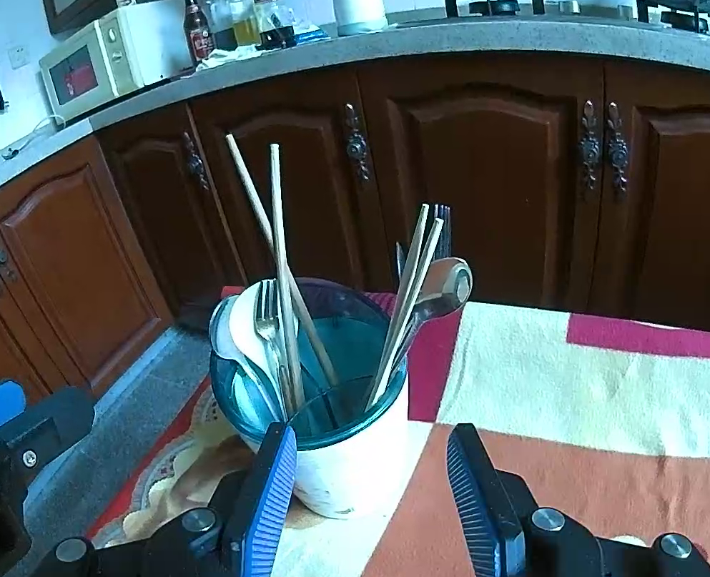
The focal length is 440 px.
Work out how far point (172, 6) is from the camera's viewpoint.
Approximately 114.2 centimeters

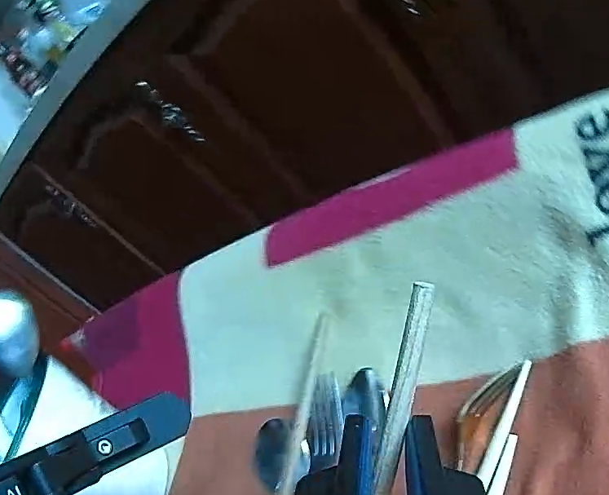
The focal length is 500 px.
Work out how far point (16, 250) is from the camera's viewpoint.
Approximately 123.7 centimeters

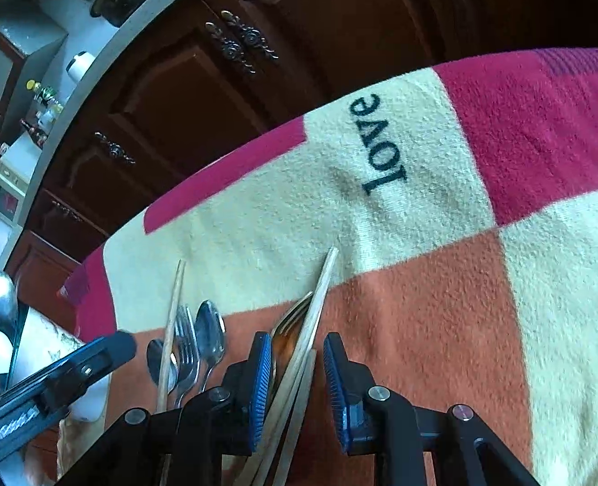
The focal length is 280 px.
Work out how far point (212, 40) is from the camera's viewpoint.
Approximately 40.6 centimeters

